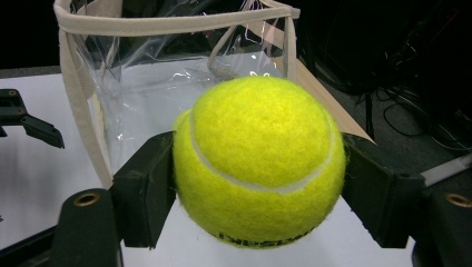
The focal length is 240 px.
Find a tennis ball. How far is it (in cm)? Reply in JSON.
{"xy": [259, 158], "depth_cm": 5.6}
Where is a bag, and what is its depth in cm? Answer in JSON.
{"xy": [149, 51], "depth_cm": 36.4}
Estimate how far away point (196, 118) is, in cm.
6.7
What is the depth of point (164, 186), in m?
0.07
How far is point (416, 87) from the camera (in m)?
1.68
